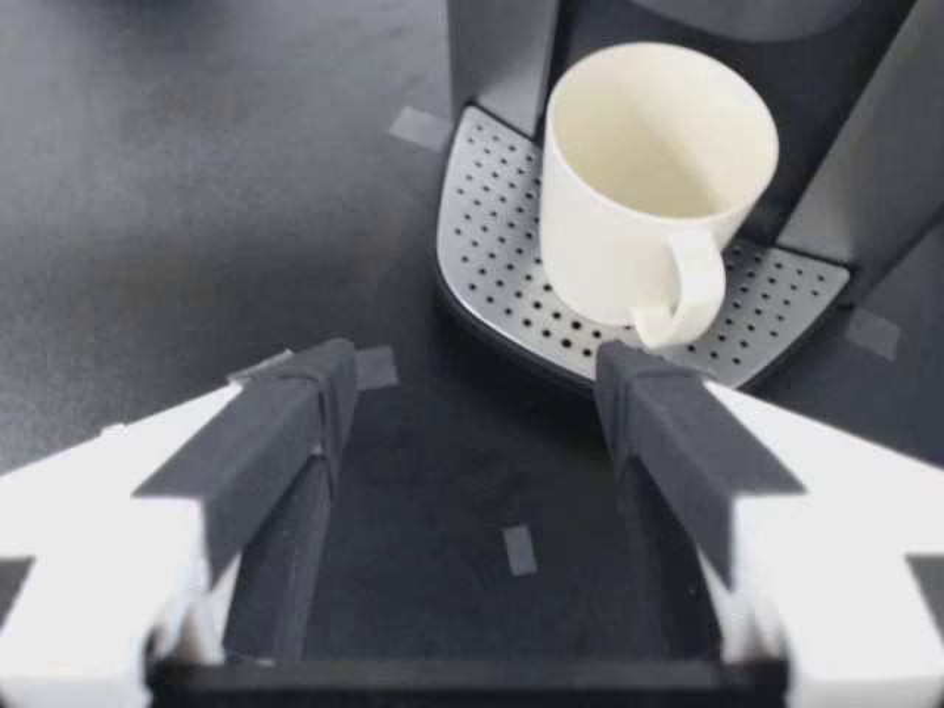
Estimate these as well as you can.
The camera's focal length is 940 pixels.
Query: What is the real-world size of the cup near (x=657, y=183) at its longest? I need it in millimetres. Leave out the unit.
Result: 108
Query: I'm curious how wide the cup near (x=657, y=183) is. I need it in millimetres. Leave out the unit.
Result: 72
